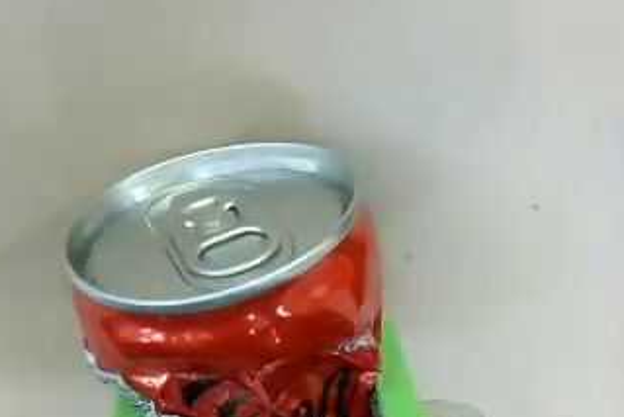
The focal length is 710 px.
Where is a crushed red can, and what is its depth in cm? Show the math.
Pixel: (225, 267)
Opposite edges: (135, 404), (378, 363)
Span in pixels = √((378 - 135)² + (404 - 363)²) = 246 px
True span ≈ 4.2 cm
Distance from the camera = focal length × true span / span in pixels = 710 × 4.2 / 246 = 12.1 cm
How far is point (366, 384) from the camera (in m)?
0.12
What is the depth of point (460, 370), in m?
0.17
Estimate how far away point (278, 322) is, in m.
0.11
